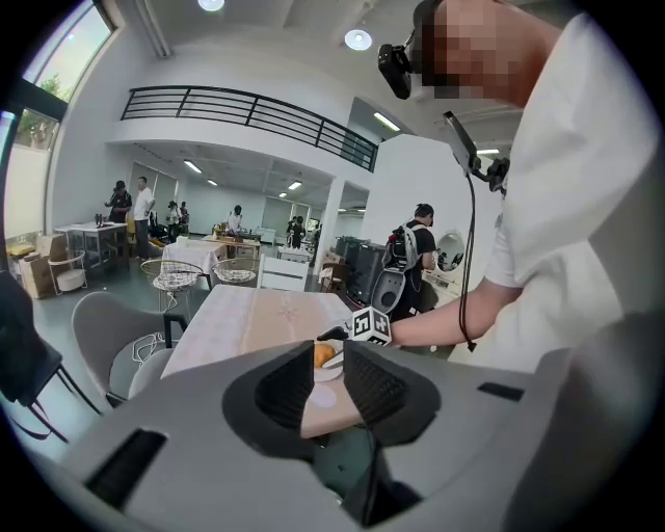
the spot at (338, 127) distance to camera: 2.92 m
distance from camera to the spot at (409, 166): 2.66 m
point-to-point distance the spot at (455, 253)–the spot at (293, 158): 3.32 m
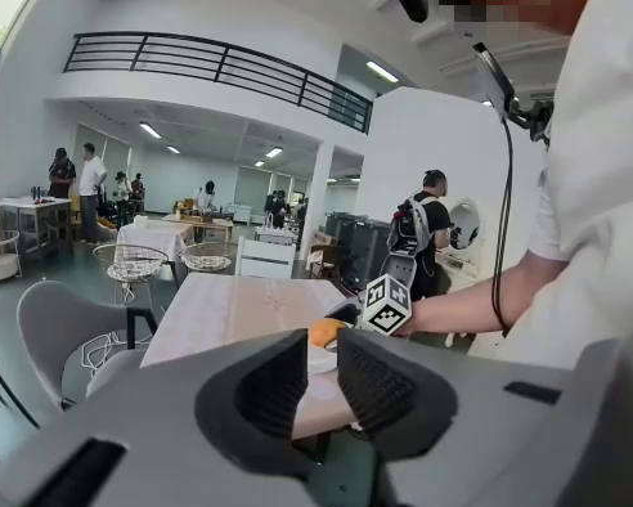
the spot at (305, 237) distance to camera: 3.81 m
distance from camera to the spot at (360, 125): 3.72 m
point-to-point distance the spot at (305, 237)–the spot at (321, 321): 3.42 m
